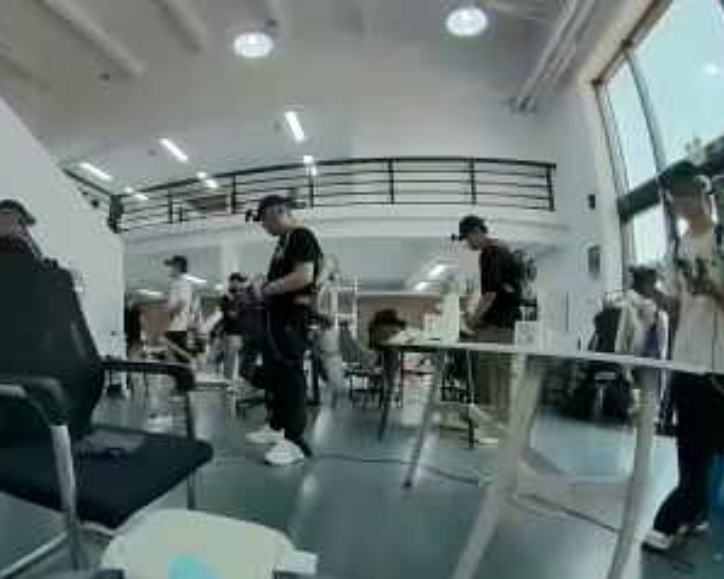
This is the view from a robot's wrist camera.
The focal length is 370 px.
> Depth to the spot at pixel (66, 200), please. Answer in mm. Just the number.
3253
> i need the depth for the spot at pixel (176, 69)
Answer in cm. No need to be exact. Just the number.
574
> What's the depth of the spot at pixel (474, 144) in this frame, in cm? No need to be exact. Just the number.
619
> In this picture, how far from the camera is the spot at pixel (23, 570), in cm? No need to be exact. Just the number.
53
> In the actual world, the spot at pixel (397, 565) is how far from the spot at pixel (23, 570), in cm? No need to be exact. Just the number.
123
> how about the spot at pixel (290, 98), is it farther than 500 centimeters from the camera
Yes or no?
yes
